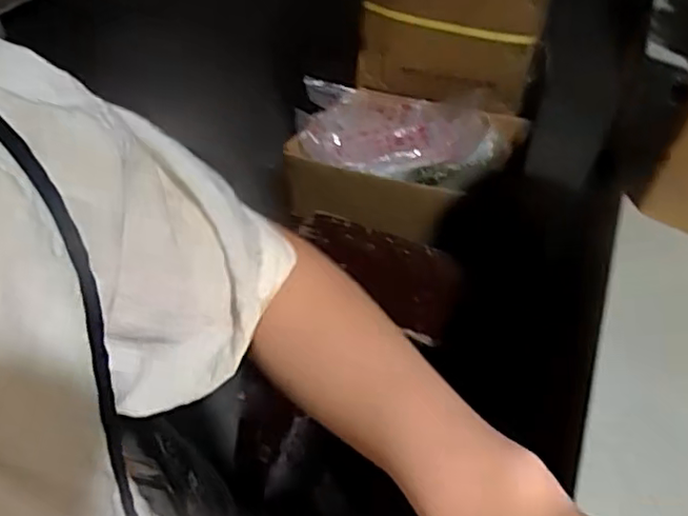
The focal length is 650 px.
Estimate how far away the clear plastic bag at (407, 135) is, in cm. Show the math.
Edges: (299, 131), (494, 146)
Real size ≈ 31.9 cm
Size in pixels = √((494 − 299)² + (146 − 131)²) = 196 px
Depth = focal length × real size / size in pixels = 650 × 31.9 / 196 = 105.8 cm
